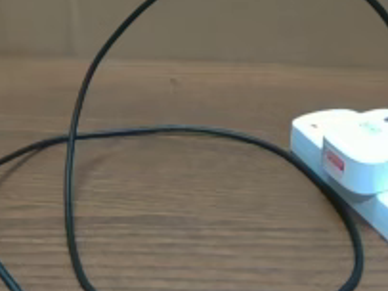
The estimated depth of the white plug at x=379, y=148 from the camera is 39.2cm.
As far as I can tell, pixel x=331, y=243 is 39.6cm from the camera.
Of pixel x=289, y=129 and pixel x=304, y=271, the one nearer the lens is pixel x=304, y=271.
Pixel x=255, y=125 lies at roughly 52.3cm from the camera.
In camera coordinates, pixel x=109, y=238 has a depth of 39.5cm.
